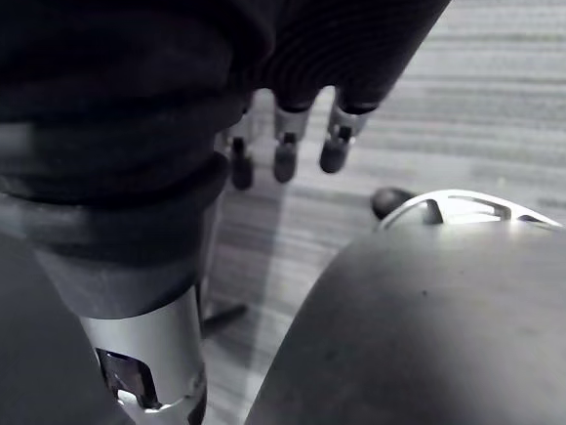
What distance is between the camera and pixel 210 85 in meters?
0.051

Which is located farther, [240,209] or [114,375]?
[240,209]

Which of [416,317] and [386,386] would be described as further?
[416,317]

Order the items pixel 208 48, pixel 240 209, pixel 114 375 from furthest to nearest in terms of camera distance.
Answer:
pixel 240 209 → pixel 114 375 → pixel 208 48

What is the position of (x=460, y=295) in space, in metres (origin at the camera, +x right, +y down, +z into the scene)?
(0.057, 0.027, 0.097)

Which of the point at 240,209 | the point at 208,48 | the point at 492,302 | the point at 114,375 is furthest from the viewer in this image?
the point at 240,209

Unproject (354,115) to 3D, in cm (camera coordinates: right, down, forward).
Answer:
(3.5, -4.8, 14.9)

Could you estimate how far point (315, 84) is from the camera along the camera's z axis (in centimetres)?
10.4

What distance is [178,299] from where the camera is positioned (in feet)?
0.217

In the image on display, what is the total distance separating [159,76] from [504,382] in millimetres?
90

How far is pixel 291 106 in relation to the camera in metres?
0.125

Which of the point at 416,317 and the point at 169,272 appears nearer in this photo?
the point at 169,272

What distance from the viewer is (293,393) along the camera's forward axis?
6.7 cm

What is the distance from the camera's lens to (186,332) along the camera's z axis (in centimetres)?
7.2

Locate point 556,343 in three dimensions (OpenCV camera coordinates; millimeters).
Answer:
(67, 32, 73)

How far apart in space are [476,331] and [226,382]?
682 mm

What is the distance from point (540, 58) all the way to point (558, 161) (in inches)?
6.11

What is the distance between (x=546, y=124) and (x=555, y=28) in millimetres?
140

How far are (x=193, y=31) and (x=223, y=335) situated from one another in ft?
2.247

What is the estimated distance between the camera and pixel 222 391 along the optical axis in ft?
2.112

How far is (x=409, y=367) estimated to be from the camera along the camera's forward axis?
0.069 metres

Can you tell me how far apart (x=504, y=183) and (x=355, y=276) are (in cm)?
47.0

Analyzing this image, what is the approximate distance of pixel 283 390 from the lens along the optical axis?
0.230 feet
